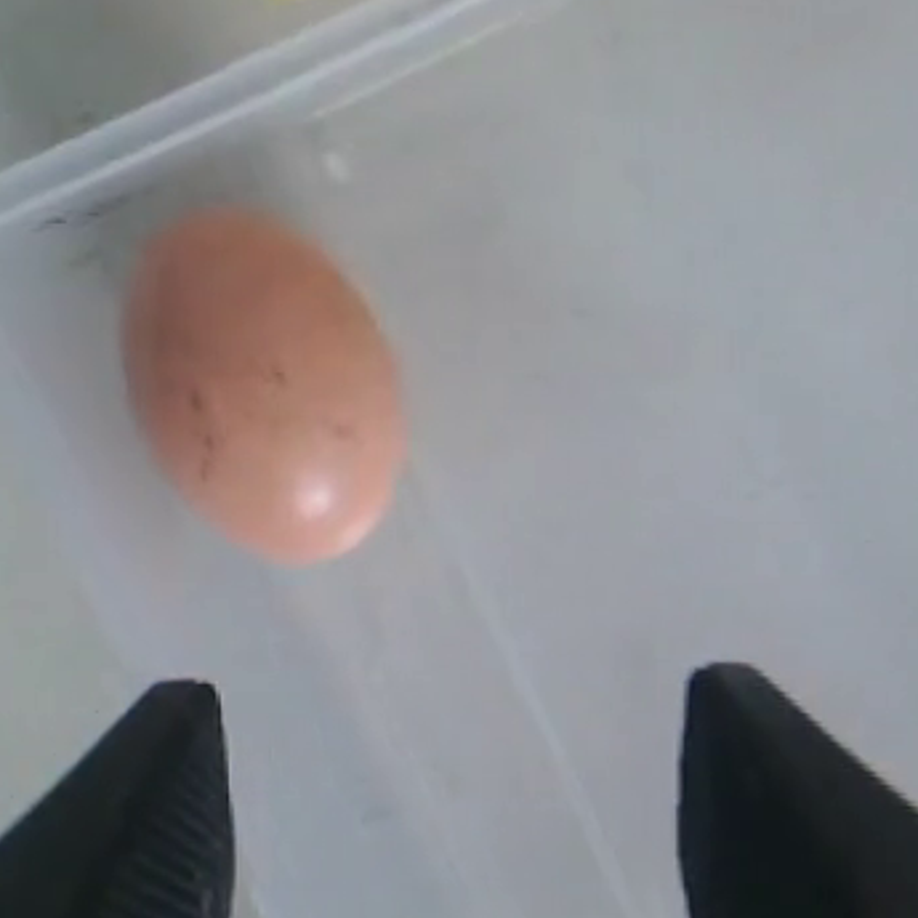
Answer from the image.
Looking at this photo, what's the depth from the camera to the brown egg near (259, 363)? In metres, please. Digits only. 0.189
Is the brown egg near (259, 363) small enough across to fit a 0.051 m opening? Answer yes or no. yes
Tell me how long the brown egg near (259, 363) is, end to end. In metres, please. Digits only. 0.057
